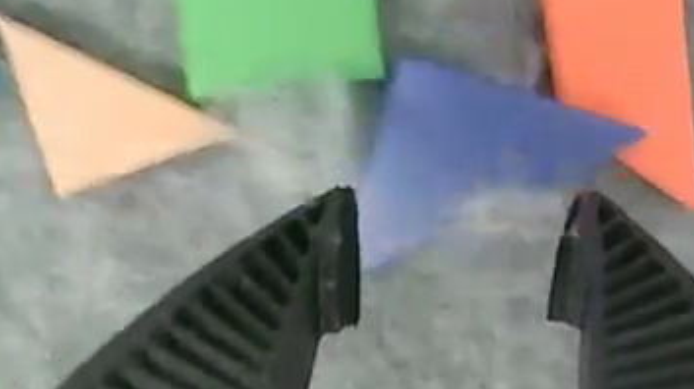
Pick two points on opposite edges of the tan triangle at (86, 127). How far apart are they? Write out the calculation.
Actual span ≈ 2.5 cm
Edge pixels: (56, 191), (115, 69)
Span in pixels = √((115 − 56)² + (191 − 69)²) = 136 px
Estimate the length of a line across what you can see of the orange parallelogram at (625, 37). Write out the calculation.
Actual span ≈ 2.7 cm
Edge pixels: (546, 48), (686, 30)
Span in pixels = √((686 − 546)² + (48 − 30)²) = 141 px
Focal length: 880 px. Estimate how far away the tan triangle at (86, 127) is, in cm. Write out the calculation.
Depth = focal length × actual span / span in pixels = 880 × 2.5 / 136 = 16.2 cm
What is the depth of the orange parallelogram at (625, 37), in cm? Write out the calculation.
Depth = focal length × actual span / span in pixels = 880 × 2.7 / 141 = 16.9 cm
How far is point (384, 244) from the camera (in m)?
0.18
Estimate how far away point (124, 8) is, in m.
0.17
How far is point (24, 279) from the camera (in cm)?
16.9
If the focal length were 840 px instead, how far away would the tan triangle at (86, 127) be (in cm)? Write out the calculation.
Depth = focal length × actual span / span in pixels = 840 × 2.5 / 136 = 15.4 cm
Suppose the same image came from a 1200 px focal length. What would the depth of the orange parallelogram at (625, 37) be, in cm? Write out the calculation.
Depth = focal length × actual span / span in pixels = 1200 × 2.7 / 141 = 23.0 cm
